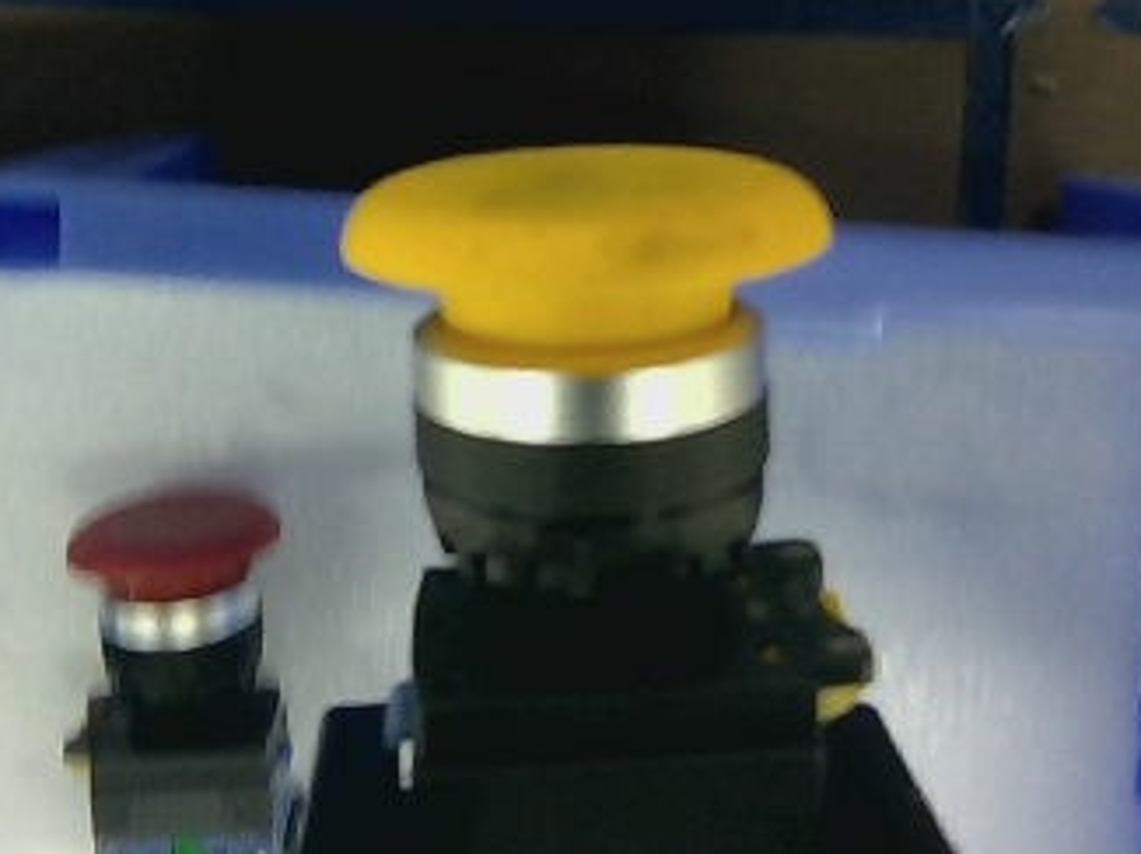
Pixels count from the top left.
Trimming the picture strip by strip from its bottom, does the yellow cap at (x=551, y=250) survive longer than the red-capped button at (x=176, y=540)?
Answer:
yes
Switching this landscape shot to portrait by rotating it 90 degrees to the right, is the red-capped button at (x=176, y=540) above or below the yellow cap at (x=551, y=250)?
Answer:
above
In a horizontally flipped copy of this image, which side of the red-capped button at (x=176, y=540) would the yellow cap at (x=551, y=250) be on, left or right?
Answer:
left
Scrolling through this picture from its lower end, which of the red-capped button at (x=176, y=540) or the yellow cap at (x=551, y=250) do you come across first?
Answer:
the red-capped button
In a depth map from this camera where larger values mean farther, would the yellow cap at (x=551, y=250) have a larger value than the red-capped button at (x=176, y=540)?
Answer:
no
